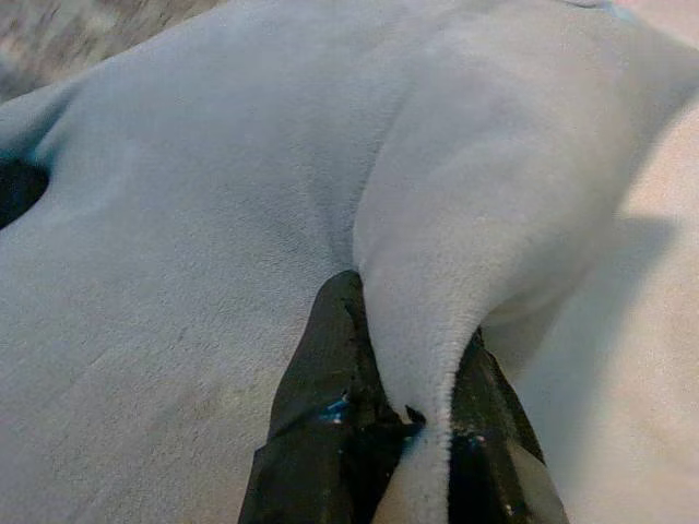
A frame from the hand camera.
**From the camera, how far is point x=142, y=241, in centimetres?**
11.6

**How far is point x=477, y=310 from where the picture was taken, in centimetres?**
6.2

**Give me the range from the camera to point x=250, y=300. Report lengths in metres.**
0.103

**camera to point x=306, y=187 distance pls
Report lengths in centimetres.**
11.0

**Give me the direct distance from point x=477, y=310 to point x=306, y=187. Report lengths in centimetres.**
6.1

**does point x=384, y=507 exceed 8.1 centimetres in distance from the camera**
no

